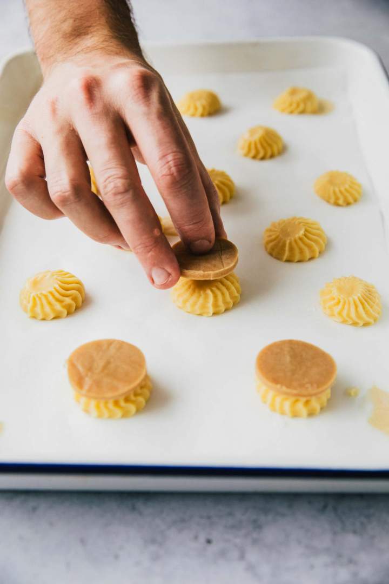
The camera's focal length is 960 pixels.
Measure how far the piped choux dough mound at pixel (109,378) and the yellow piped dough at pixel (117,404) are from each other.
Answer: Around 1.4 cm.
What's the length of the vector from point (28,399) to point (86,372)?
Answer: Around 3.7 cm.
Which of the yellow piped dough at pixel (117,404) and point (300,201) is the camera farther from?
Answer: Point (300,201).
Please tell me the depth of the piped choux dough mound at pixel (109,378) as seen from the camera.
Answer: Around 50.7 cm.
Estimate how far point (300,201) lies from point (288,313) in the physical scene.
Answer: Around 11.8 cm.
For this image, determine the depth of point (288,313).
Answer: Around 56.9 cm.
